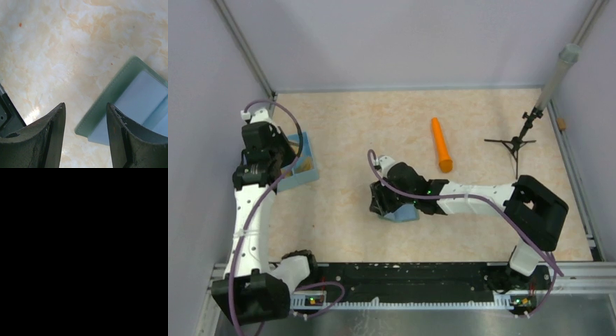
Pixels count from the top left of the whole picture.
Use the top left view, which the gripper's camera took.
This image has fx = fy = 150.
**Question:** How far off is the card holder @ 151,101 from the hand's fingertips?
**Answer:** 7.8 cm.

